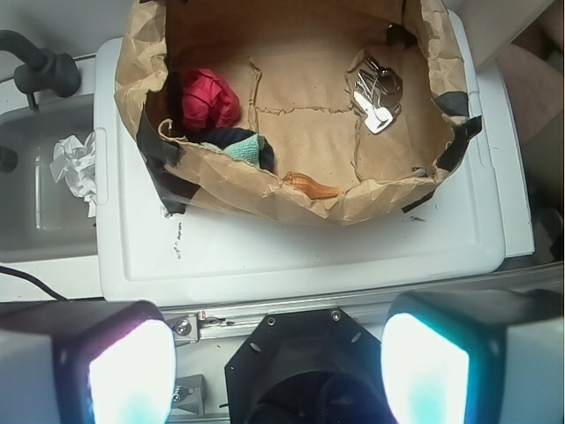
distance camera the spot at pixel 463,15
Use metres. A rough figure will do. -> 0.29
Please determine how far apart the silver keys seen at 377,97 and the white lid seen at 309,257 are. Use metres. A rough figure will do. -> 0.18
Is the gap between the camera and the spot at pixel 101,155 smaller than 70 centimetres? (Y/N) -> Y
